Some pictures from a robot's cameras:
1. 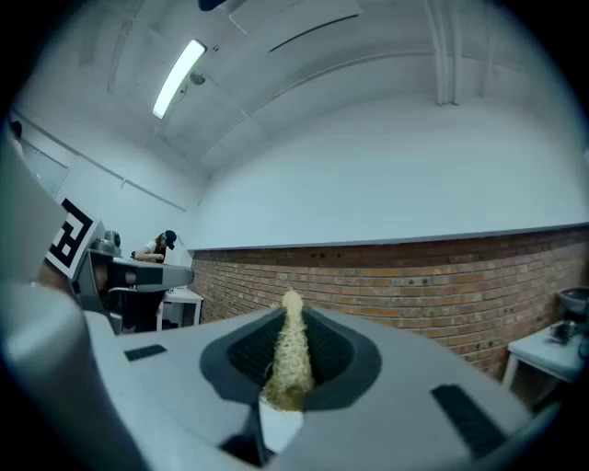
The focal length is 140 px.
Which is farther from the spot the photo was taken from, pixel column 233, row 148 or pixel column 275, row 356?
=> pixel column 233, row 148
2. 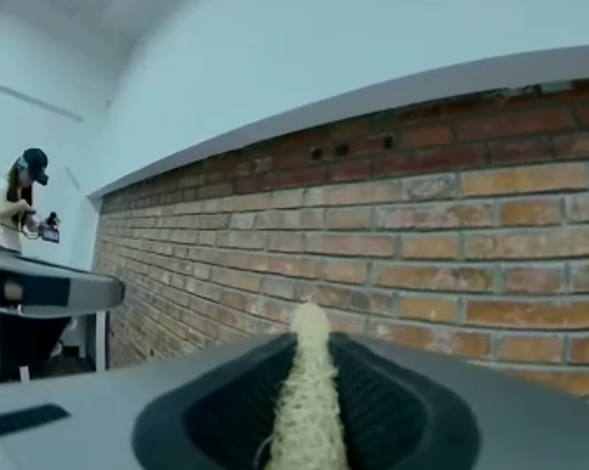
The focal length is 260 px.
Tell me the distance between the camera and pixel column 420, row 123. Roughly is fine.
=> about 49 cm
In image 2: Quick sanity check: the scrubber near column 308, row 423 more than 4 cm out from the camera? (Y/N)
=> Y
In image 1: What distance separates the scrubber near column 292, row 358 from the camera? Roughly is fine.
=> about 8 cm
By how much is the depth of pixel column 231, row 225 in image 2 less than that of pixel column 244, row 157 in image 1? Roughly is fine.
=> 112 cm
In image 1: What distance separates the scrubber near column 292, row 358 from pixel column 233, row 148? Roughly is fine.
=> about 268 cm
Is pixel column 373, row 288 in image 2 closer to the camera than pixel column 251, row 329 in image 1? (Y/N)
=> N
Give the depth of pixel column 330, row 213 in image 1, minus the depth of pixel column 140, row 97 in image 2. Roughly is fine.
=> -48 cm
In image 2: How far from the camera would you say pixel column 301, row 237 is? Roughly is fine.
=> about 65 cm
